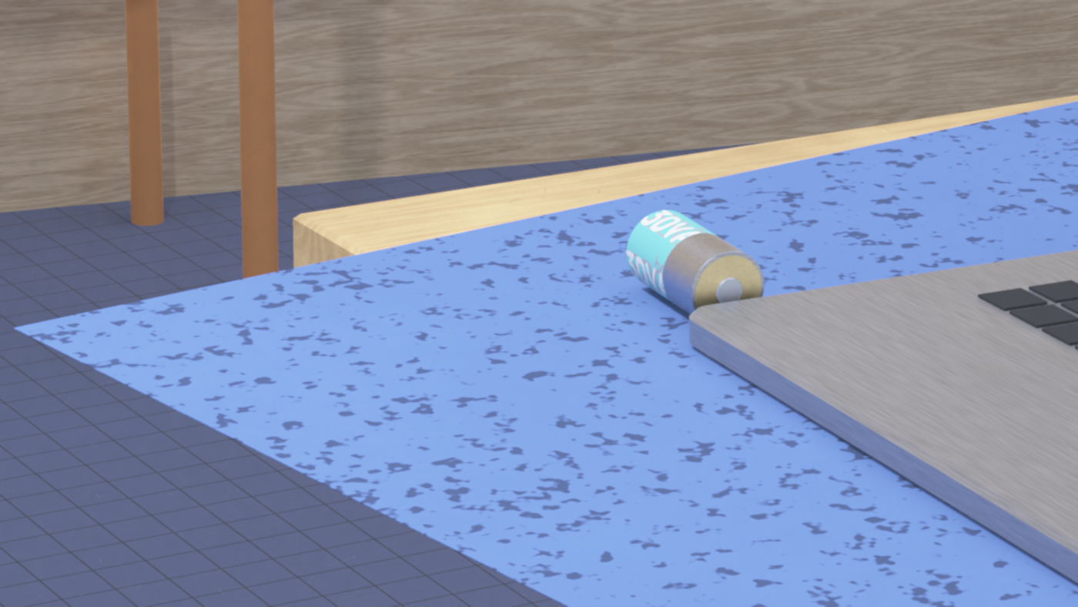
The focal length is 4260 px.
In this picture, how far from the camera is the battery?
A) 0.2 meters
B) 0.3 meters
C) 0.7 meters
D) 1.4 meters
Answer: D) 1.4 meters
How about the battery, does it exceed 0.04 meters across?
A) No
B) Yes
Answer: A) No
